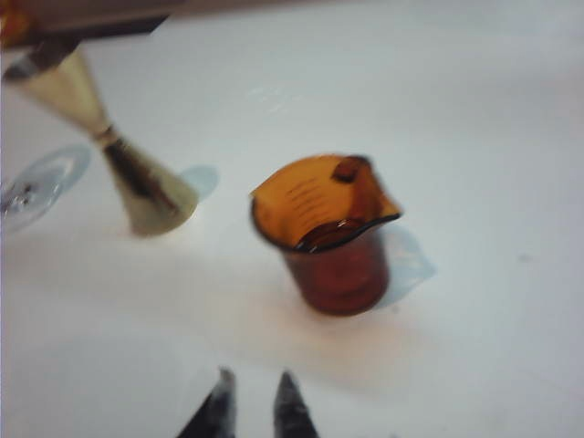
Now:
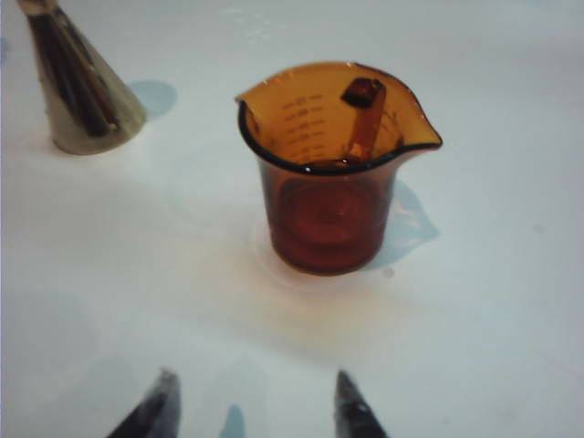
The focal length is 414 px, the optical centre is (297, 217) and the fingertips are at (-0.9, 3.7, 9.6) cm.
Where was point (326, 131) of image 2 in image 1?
[327, 201]
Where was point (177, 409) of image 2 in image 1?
[236, 407]
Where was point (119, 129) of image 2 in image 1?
[178, 211]
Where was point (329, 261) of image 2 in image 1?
[345, 305]
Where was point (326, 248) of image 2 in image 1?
[338, 296]
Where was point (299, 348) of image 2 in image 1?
[326, 376]
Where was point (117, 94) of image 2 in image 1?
[172, 187]
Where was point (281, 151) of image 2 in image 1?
[293, 224]
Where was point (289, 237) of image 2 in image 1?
[310, 291]
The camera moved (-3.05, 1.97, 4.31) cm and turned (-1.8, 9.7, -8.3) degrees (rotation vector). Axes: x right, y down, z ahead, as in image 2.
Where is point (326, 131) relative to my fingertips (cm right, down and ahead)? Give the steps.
In image 1: (327, 201)
Lens distortion: small
Corrected for the turn = (327, 201) rotated by (1.8, -9.7, 8.3) degrees = (260, 187)
Parallax in x = 260 − 326 = -66 px
Pixels from centre = 260 − 297 = -37 px
Depth = (focal length × move right − pixels from centre × move ahead) / parallax = (414 × (-3.05) − (-37) × 4.31) / (-66) = (-1262.7 − (-159.47)) / (-66) = -1103.23 / (-66) = 16.7 cm
Right of the camera = (x − centre x) × depth / focal length = (326 − 297) × 16.7 / 414 = 1.2 cm
Down from the camera = (y − centre y) × depth / focal length = (131 − 217) × 16.7 / 414 = -3.5 cm
Offset = (right, down, depth) − fingertips = (1.2, -3.5, 16.7) − (-0.9, 3.7, 9.6) = (2.1, -7.2, 7.1) cm
Between the fingers? no
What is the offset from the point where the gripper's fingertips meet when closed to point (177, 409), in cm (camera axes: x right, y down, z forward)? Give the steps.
In image 1: (236, 407)
Lens distortion: small
Corrected for the turn = (236, 407) rotated by (1.8, -9.7, 8.3) degrees = (136, 384)
Parallax in x = 136 − 177 = -41 px
Pixels from centre = 136 − 297 = -161 px
Depth = (focal length × move right − pixels from centre × move ahead) / parallax = (414 × (-3.05) − (-161) × 4.31) / (-41) = (-1262.7 − (-693.91)) / (-41) = -568.79 / (-41) = 13.9 cm
Right of the camera = (x − centre x) × depth / focal length = (177 − 297) × 13.9 / 414 = -4.0 cm
Down from the camera = (y − centre y) × depth / focal length = (409 − 217) × 13.9 / 414 = 6.4 cm
Offset = (right, down, depth) − fingertips = (-4.0, 6.4, 13.9) − (-0.9, 3.7, 9.6) = (-3.1, 2.7, 4.3) cm
Between the fingers? no
